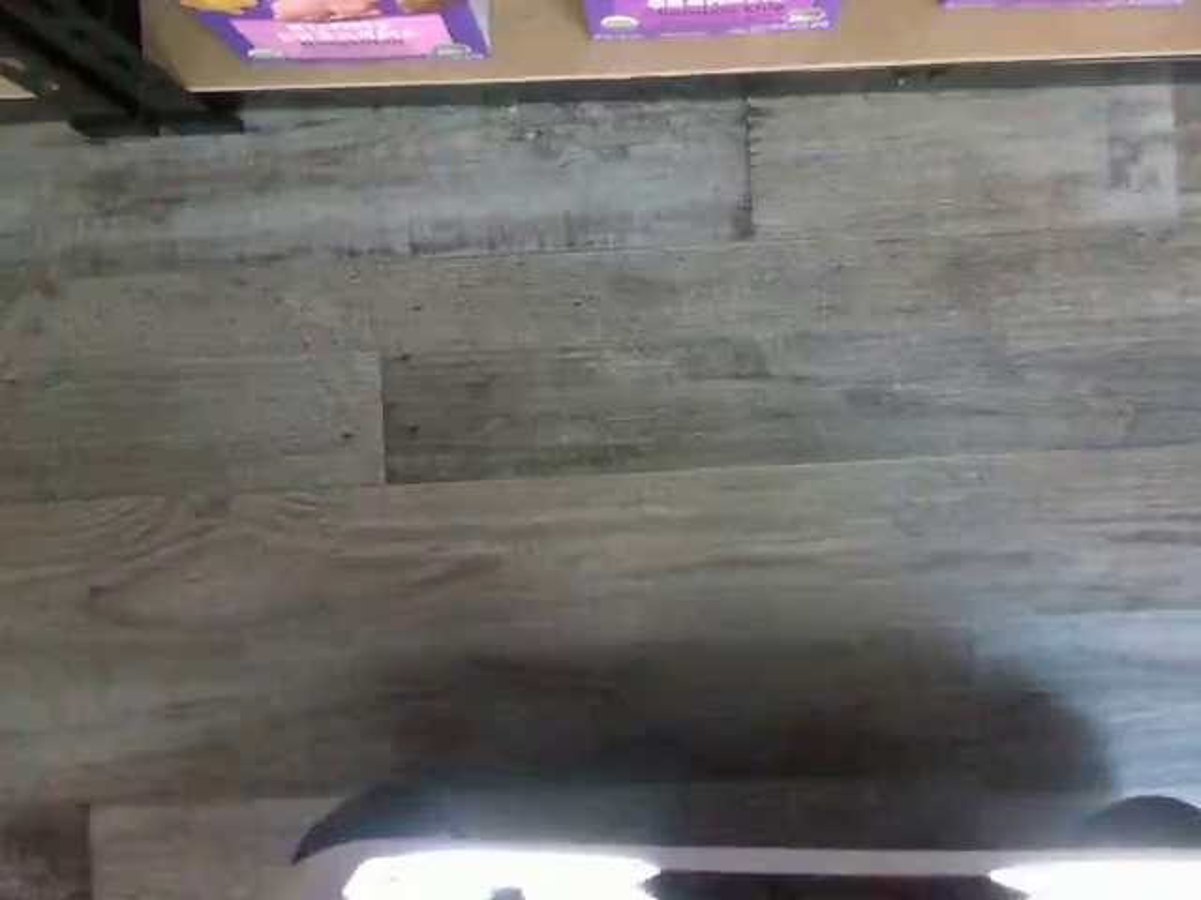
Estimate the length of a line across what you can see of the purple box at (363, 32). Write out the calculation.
Actual size: about 13.8 cm
Opposite edges: (216, 32), (486, 32)
Apparent size = 486 - 216 = 270 px
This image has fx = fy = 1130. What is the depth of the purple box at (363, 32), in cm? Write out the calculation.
Depth = focal length * actual size / apparent size = 1130 * 13.8 / 270 = 57.8 cm
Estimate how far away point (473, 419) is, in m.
0.719
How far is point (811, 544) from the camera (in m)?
0.712
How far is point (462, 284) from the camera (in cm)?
71.9
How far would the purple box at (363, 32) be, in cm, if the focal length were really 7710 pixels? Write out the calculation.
Depth = focal length * actual size / apparent size = 7710 * 13.8 / 270 = 394.1 cm
